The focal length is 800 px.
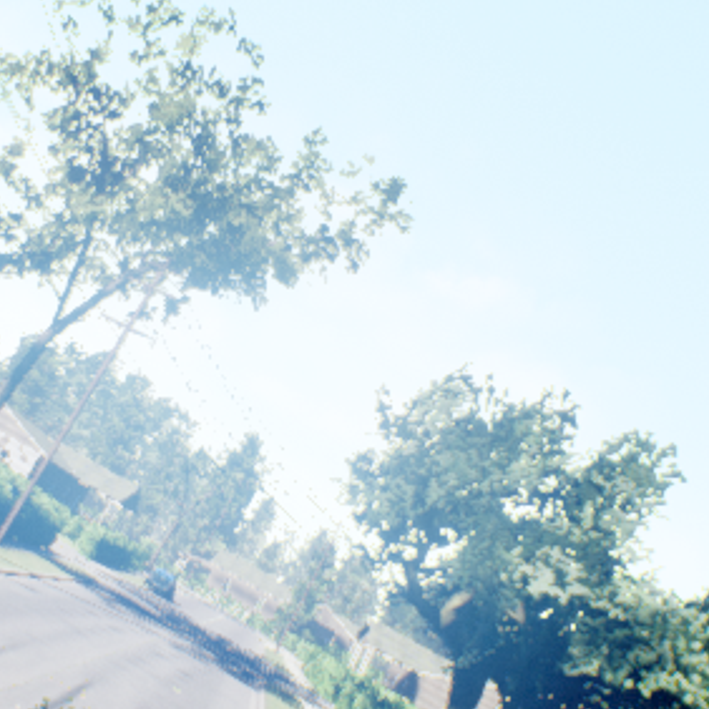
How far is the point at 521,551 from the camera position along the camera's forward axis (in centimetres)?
2302

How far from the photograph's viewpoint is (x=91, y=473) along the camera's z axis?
73.6 metres

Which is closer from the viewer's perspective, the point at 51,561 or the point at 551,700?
the point at 551,700

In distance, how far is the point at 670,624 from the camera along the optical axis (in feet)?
81.1

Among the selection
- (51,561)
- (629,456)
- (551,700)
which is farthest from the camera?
(51,561)

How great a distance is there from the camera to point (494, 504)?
23.2m

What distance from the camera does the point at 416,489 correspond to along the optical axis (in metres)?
26.2

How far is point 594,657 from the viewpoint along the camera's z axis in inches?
1060

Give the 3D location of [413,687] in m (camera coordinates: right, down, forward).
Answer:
(4.57, 29.36, 72.63)

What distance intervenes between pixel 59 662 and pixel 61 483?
59.4 meters

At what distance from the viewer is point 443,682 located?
70.1m

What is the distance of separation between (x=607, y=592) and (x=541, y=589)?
4834mm

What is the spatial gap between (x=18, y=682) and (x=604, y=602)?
710 inches

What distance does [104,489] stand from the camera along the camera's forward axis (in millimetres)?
71710

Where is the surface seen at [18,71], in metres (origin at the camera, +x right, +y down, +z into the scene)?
(-12.73, -10.64, 28.61)

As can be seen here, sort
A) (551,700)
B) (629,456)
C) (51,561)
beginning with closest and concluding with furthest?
(551,700) → (629,456) → (51,561)

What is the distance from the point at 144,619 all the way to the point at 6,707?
2365 cm

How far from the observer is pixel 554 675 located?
26518mm

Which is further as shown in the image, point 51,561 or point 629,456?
point 51,561

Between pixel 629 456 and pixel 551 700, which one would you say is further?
pixel 629 456

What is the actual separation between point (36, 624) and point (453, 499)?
43.3 ft

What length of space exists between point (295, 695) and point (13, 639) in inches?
1014

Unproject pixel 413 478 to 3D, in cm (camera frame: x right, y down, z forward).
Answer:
(164, 395, 2601)
